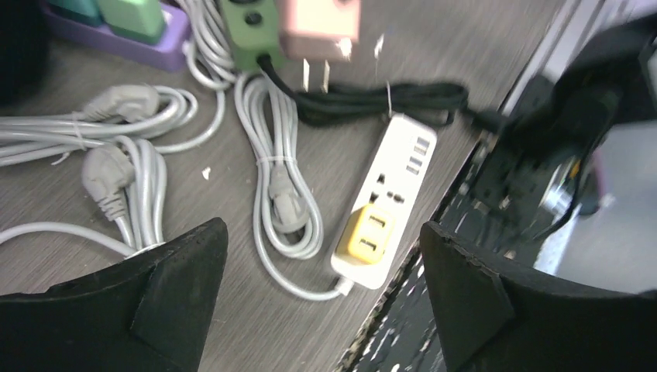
Using camera axes x right, y forward, z up, what displacement in cm would take the gripper's fingertips to the yellow plug?
3.0, 8.3, -1.1
where's the white power strip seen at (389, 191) relative to the fingertips? xyz in cm, axes x right, y forward, z up
5.6, 14.5, 1.5
